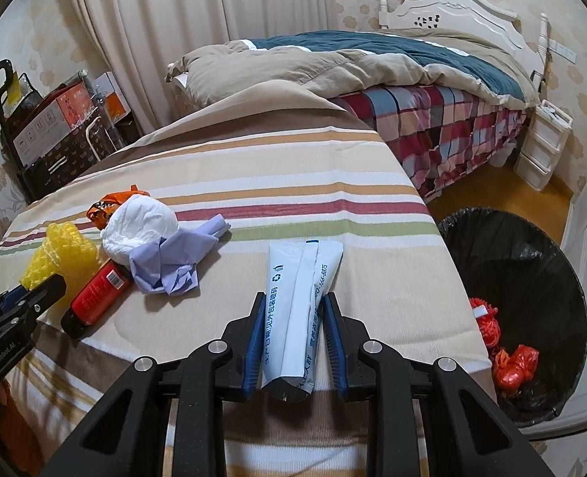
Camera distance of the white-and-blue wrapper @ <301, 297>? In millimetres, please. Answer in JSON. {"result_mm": 102}
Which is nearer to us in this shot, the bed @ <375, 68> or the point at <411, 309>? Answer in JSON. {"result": "point at <411, 309>"}
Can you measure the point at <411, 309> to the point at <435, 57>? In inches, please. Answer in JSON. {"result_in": 25.6}
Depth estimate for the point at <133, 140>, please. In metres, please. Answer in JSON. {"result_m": 1.432}
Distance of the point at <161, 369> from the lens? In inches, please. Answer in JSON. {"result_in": 2.6}
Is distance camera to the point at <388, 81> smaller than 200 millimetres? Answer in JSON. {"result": false}
